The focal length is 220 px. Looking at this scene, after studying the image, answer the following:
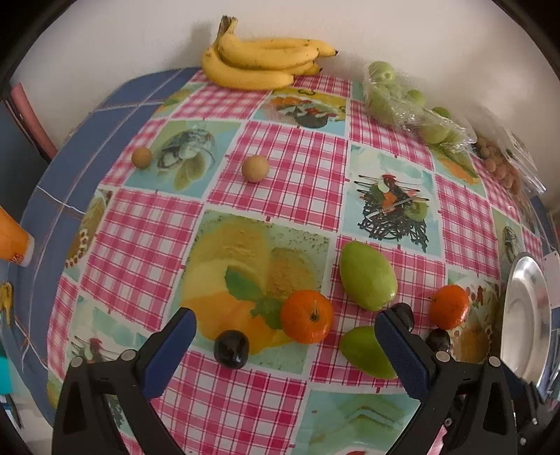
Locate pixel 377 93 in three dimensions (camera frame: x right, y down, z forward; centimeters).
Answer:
(11.8, -19.2, 20.1)

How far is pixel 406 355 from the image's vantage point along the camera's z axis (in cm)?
7.1

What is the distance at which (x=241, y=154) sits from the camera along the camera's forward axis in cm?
21.2

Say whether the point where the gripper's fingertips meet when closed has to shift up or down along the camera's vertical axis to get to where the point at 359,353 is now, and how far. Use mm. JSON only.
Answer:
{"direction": "down", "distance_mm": 37}

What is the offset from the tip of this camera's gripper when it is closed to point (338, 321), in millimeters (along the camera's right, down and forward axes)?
(43, 24, 27)

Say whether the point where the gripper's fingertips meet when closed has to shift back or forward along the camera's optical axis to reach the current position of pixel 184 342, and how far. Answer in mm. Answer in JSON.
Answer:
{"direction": "back", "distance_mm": 42}

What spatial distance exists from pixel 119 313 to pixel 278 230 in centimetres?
16.6

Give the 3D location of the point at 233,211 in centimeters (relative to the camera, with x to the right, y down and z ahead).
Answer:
(-4.5, -3.1, 18.6)

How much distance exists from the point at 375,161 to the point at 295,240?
0.453 ft

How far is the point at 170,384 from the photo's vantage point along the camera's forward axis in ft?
0.426

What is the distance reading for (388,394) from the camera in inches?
5.25

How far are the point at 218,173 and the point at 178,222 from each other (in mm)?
65

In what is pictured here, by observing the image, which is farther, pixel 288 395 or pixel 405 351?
pixel 288 395

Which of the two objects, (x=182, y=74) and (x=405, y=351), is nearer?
(x=405, y=351)

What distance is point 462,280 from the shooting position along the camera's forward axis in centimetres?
17.1

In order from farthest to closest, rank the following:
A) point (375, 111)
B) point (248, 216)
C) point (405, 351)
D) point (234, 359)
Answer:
point (375, 111) > point (248, 216) > point (234, 359) > point (405, 351)

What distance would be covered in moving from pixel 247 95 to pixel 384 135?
0.676ft

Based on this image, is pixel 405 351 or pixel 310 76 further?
pixel 310 76

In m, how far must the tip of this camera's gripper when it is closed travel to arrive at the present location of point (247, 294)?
0.042

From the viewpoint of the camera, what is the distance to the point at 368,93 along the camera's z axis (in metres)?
0.221

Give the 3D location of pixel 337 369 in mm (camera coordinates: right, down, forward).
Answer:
(42, 95, 143)

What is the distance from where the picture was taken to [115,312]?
0.146 m

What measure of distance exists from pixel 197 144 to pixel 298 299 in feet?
0.675

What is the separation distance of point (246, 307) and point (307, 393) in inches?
3.27

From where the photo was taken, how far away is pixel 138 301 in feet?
0.501

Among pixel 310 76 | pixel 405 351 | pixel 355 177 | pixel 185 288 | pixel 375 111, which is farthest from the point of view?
pixel 310 76

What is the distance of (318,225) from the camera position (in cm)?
18.6
